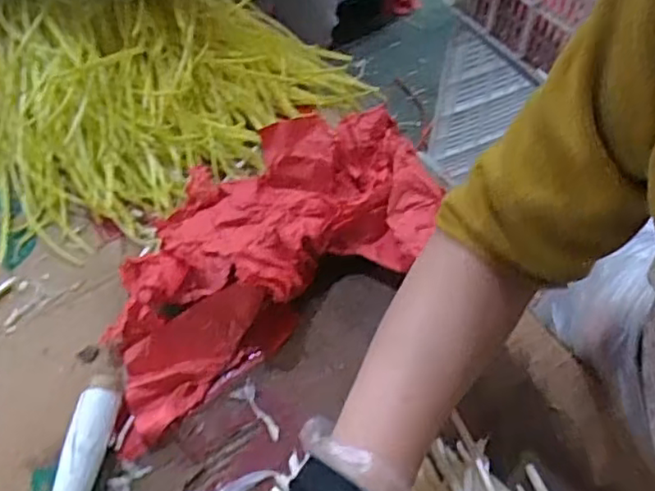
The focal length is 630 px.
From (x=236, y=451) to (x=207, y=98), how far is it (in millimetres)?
339

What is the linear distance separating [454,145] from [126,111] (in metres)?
0.976

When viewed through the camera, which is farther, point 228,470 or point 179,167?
point 179,167

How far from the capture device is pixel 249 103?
0.612m

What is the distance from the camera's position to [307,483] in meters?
0.326

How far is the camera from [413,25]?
2.116 m

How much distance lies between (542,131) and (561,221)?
0.046m

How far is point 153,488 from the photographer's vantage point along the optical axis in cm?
41.3

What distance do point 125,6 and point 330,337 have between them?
38.3 centimetres

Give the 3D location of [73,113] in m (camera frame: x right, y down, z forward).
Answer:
(-0.231, -0.120, 0.571)

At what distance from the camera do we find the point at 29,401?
0.456 metres

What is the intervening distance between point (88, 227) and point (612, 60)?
43.3 cm

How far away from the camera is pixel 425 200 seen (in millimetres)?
496

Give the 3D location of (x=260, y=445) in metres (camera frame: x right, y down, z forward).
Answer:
(-0.046, 0.137, 0.430)

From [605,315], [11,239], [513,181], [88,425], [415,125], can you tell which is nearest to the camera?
[513,181]

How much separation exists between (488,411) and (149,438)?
234 millimetres

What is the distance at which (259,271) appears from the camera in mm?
440

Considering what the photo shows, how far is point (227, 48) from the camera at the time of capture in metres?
0.609

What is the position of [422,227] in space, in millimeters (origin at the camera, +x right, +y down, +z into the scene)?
(73, -14, 485)

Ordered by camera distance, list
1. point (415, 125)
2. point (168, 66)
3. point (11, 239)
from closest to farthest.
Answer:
point (11, 239) → point (168, 66) → point (415, 125)

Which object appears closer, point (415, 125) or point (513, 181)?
point (513, 181)

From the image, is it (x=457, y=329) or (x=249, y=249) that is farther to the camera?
(x=249, y=249)

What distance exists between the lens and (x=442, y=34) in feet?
7.055
